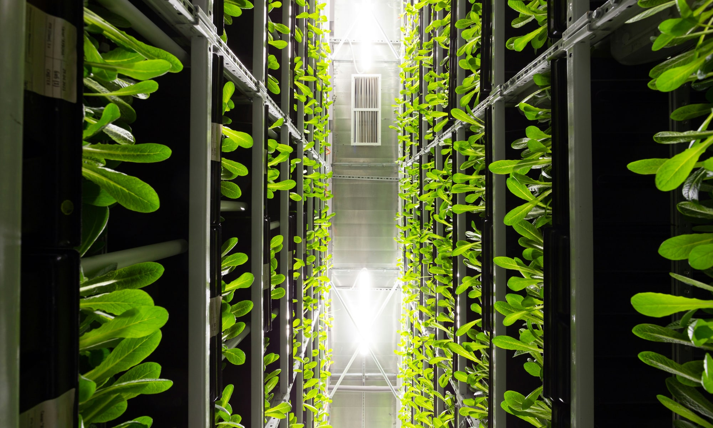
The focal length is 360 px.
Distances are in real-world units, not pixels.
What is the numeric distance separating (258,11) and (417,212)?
8.40 ft

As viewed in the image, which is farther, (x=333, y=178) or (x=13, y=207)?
(x=333, y=178)

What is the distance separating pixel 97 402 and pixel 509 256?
1476 millimetres

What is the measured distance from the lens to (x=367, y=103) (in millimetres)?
5703

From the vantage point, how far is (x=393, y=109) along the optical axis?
5785mm

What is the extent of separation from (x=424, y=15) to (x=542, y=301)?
10.4 feet

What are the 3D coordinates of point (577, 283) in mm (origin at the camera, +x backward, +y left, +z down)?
(-936, -577, 181)

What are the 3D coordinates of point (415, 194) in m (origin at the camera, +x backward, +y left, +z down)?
(-3.70, -0.60, -0.20)

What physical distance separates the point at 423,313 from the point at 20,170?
354 centimetres

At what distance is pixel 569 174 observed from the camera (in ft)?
3.17

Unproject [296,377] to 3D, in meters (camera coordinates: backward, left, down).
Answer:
(-2.75, 0.46, 1.25)

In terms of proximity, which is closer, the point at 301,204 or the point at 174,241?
the point at 174,241

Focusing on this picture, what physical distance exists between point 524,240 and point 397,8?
5.56 m

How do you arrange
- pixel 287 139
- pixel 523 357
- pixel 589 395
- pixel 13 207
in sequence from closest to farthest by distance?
pixel 13 207 < pixel 589 395 < pixel 523 357 < pixel 287 139

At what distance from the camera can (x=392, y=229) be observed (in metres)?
5.68

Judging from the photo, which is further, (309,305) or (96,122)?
(309,305)

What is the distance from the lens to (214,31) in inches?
43.8

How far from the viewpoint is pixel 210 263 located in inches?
43.3

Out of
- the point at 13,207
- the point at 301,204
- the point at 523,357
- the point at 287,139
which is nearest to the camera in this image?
the point at 13,207

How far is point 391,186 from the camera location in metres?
5.68

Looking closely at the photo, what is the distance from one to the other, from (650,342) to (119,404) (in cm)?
137

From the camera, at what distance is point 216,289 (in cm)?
113

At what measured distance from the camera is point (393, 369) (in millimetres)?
5609
